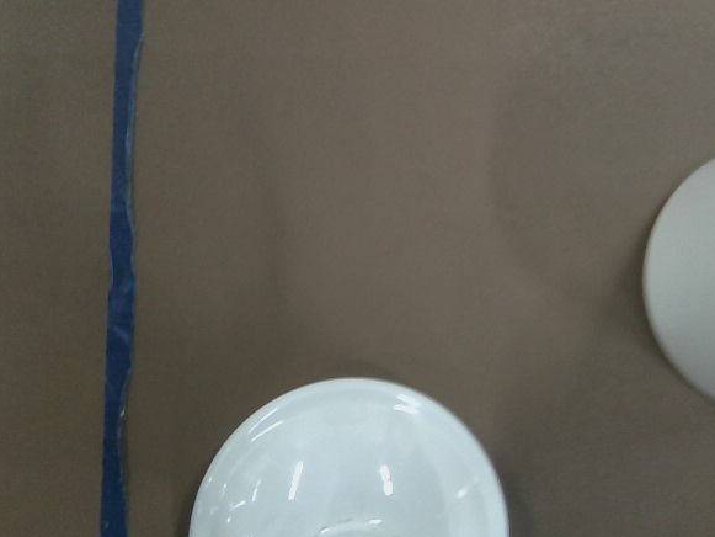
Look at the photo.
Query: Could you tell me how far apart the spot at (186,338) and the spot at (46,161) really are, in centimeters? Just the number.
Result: 8.0
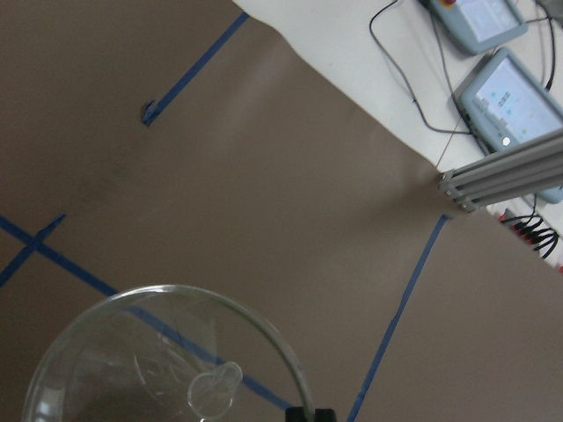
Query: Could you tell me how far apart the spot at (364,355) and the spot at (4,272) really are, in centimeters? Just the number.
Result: 41.2
